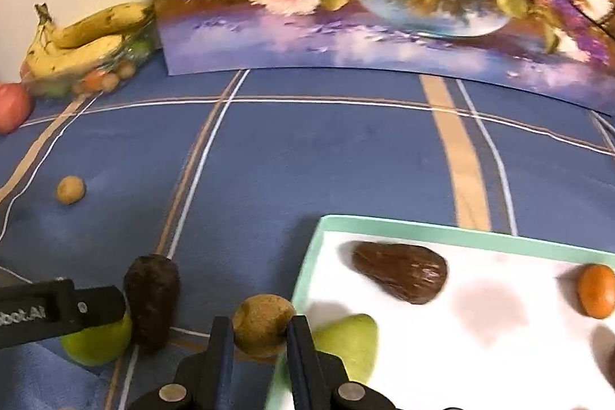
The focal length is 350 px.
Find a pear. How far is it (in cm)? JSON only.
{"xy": [98, 344], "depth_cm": 17.1}
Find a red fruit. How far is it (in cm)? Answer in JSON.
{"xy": [4, 107], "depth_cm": 37.5}
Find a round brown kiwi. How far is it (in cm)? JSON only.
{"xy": [260, 338], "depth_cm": 11.8}
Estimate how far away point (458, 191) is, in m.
0.214
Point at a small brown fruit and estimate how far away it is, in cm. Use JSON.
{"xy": [70, 191], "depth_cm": 26.9}
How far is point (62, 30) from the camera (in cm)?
37.4
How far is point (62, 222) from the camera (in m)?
0.267
